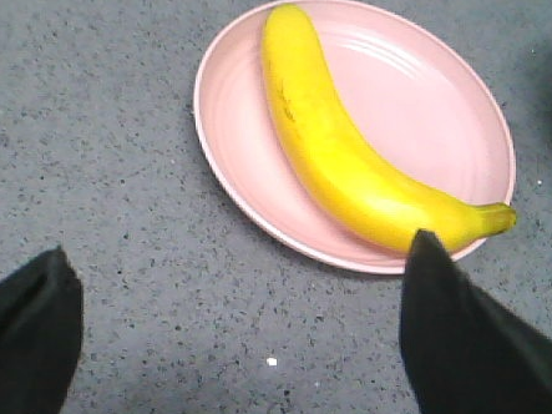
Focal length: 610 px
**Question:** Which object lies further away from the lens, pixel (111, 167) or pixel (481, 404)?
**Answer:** Pixel (111, 167).

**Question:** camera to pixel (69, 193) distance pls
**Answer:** Roughly 317 millimeters.

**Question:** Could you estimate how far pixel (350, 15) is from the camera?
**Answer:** Roughly 397 millimeters.

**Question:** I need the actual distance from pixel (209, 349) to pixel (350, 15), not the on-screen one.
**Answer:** Roughly 232 millimeters.

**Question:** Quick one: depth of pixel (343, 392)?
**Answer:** Roughly 305 millimeters.

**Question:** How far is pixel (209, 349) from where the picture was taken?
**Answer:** Roughly 298 millimeters.

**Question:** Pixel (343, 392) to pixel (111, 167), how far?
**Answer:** Roughly 166 millimeters.

